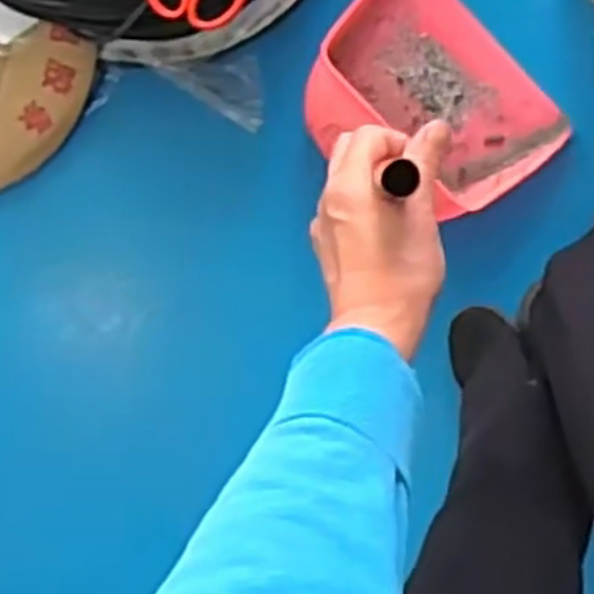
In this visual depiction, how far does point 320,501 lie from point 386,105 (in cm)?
76.9

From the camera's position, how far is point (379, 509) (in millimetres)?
414

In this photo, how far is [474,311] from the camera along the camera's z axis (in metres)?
1.160

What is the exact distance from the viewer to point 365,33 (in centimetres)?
109.4

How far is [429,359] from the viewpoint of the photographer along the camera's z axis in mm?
1170

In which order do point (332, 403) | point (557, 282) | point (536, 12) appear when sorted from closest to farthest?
point (332, 403) → point (557, 282) → point (536, 12)

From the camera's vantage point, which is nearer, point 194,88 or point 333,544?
point 333,544

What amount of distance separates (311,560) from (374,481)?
4.8 cm

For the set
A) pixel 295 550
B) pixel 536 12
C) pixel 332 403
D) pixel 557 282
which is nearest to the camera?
pixel 295 550

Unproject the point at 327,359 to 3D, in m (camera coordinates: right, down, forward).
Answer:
(0.014, 0.028, 0.467)

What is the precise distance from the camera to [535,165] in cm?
109.3

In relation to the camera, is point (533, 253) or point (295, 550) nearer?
point (295, 550)

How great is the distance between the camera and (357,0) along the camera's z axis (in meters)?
1.078

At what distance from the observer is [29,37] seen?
1141mm

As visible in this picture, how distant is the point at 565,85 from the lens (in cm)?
114.7

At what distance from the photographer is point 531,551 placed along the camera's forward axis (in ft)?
2.477

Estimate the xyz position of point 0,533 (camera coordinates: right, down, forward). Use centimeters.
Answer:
(-44.6, 35.1, 160.5)

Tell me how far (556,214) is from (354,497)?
2.694 ft

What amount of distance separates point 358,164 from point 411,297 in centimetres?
7.9

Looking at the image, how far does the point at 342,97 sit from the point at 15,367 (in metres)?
0.759

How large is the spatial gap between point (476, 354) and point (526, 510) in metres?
0.373

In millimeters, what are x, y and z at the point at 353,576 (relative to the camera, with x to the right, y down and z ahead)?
(21, 103, 393)
